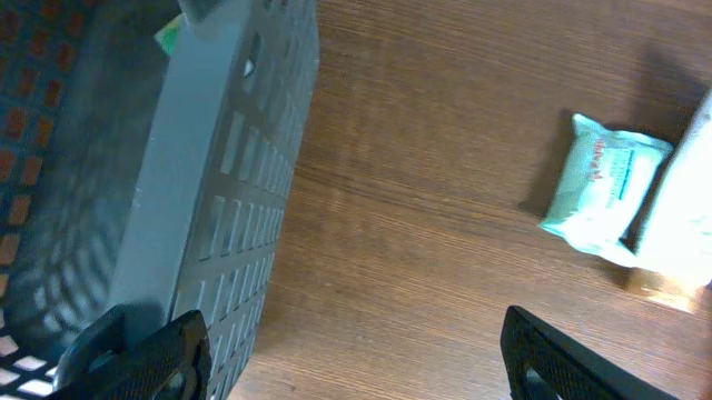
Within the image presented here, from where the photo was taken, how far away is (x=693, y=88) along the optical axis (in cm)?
35.4

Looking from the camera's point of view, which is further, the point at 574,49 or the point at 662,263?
the point at 574,49

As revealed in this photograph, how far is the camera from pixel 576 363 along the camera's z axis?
0.222 feet

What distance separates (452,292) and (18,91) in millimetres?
428

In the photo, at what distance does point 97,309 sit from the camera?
1.136 ft

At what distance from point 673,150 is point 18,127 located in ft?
1.990

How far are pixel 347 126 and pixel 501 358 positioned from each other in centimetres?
27.2

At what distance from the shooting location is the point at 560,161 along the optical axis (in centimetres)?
35.6

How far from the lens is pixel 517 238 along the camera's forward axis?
35.1cm

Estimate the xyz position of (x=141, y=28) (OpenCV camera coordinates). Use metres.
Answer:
(-0.216, -0.173, 0.359)

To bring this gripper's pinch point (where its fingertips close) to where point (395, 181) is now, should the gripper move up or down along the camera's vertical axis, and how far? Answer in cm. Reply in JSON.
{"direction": "up", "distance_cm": 5.3}

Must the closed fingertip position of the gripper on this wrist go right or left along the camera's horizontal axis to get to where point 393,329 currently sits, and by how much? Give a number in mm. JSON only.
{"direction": "right", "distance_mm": 36}

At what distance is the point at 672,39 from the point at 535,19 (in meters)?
0.135

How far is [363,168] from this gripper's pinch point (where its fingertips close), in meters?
0.279

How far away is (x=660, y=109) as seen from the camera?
35.4cm

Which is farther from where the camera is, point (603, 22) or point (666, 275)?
point (603, 22)

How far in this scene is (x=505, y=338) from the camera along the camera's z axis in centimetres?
9.4

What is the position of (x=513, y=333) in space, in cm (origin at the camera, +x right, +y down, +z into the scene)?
(3.9, 3.3, 8.9)

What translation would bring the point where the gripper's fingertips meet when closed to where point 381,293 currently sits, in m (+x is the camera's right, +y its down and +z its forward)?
(0.024, 0.057, 0.259)

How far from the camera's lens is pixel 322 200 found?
1.199ft

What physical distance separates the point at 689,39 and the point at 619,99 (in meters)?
0.093

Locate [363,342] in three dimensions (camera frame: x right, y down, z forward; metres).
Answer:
(0.006, 0.138, 0.351)

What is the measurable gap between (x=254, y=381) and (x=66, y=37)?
37.6 centimetres

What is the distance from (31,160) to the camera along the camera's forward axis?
0.336m

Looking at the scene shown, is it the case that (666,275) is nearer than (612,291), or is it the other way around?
(666,275)
